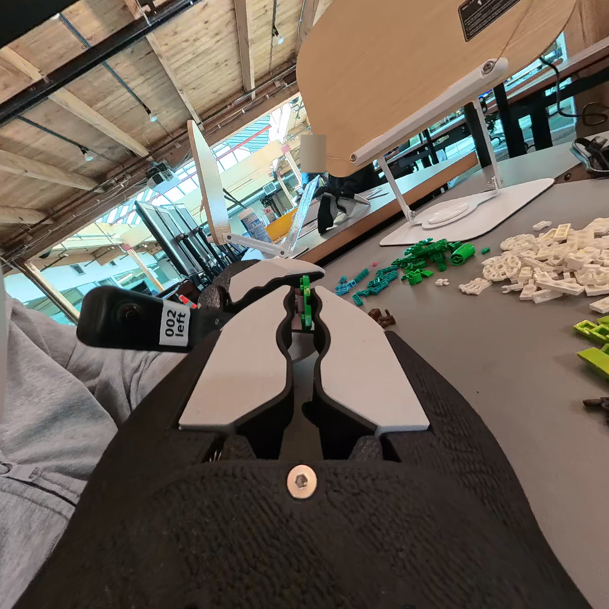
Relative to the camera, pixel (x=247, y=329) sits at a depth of 0.10 metres.
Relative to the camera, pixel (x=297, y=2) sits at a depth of 3.92 metres.
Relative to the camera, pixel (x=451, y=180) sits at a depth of 0.61 metres.
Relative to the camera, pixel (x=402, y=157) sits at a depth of 2.65 metres.
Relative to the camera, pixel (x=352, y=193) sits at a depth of 0.71 metres.
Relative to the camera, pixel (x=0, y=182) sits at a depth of 3.60 metres.
